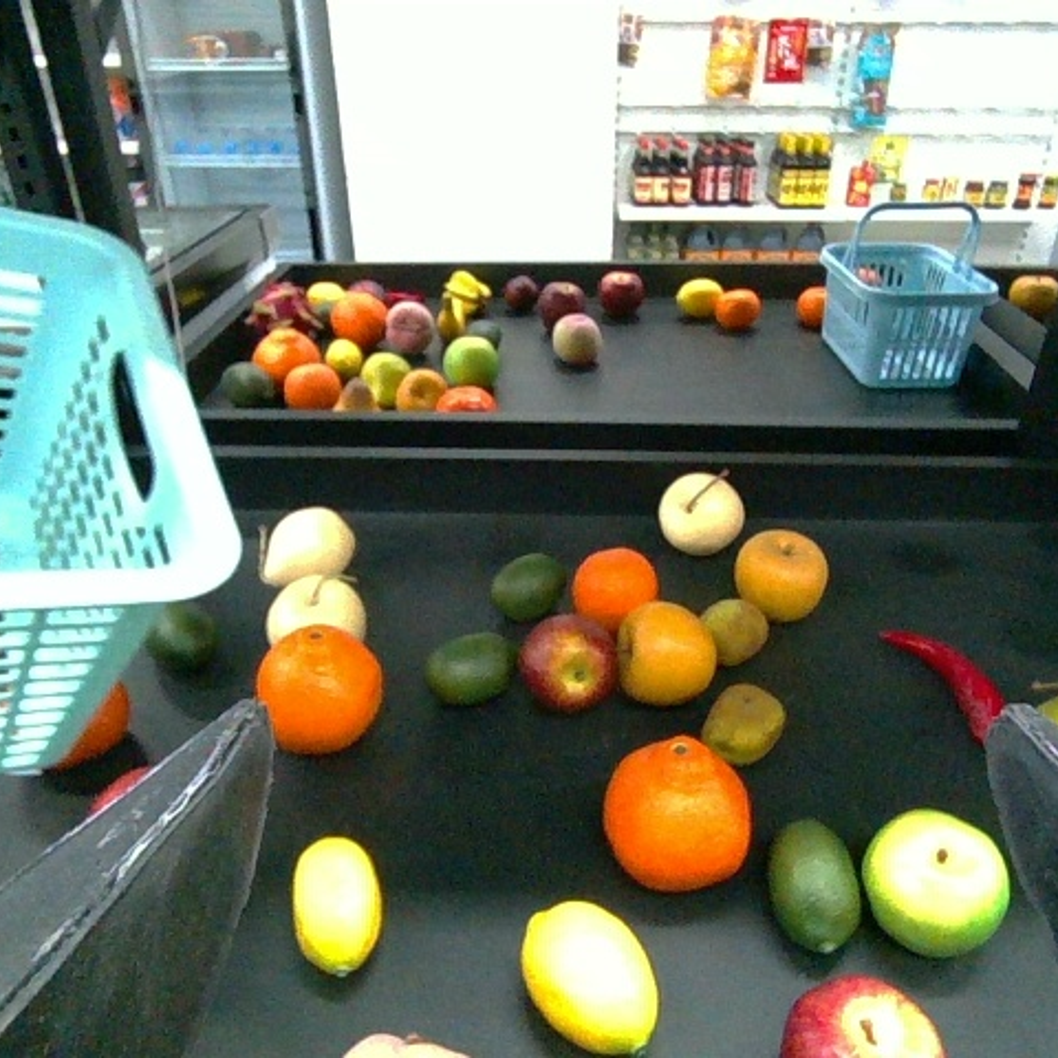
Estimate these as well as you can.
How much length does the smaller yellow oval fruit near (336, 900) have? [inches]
about 3.3 inches
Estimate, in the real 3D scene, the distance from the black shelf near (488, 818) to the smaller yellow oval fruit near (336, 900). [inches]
about 5.2 inches
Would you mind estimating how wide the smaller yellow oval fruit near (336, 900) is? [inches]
about 2.2 inches
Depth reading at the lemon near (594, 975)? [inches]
about 19.2 inches
